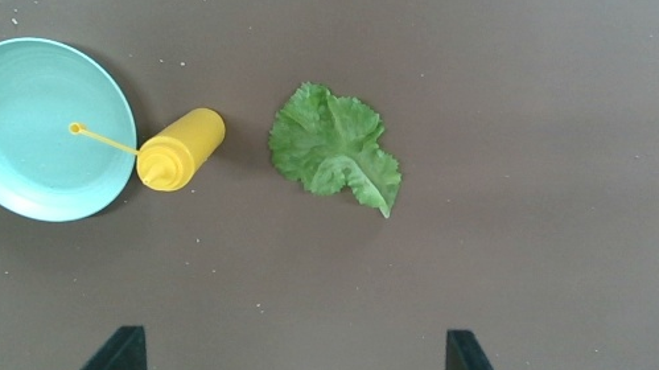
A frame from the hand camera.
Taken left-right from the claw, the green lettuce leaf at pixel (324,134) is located 0.3 centimeters to the right.
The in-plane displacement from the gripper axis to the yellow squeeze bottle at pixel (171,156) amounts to 11.9 centimeters to the left and 3.0 centimeters up.
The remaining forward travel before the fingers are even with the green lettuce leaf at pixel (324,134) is 39.6 centimeters.
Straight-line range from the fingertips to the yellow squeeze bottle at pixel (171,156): 28.4 centimeters.
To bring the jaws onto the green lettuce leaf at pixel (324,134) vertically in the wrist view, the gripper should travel 3.7 centimeters up.
